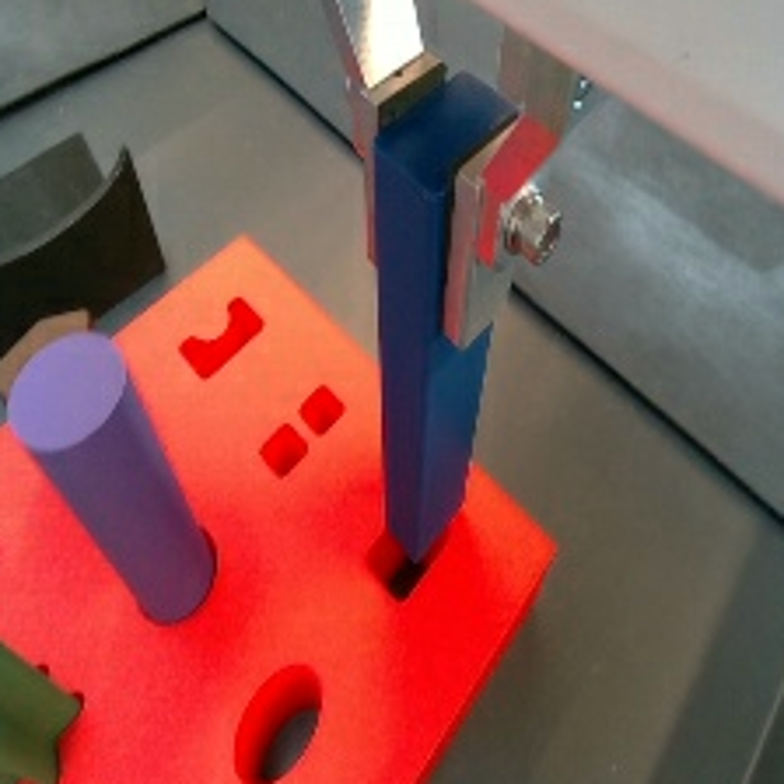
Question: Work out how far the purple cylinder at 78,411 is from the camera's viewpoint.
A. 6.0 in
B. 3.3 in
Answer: A

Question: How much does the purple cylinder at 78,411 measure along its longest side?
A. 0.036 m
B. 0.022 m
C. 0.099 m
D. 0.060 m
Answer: C

